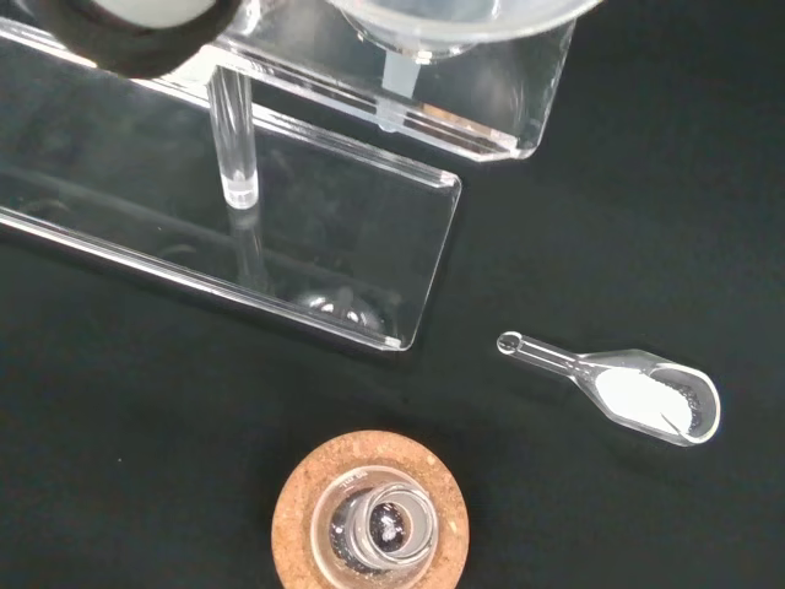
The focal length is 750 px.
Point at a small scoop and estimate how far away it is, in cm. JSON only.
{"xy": [658, 398], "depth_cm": 35.3}
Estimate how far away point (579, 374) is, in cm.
35.3
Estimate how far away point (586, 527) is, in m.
0.34
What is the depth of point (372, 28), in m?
0.17
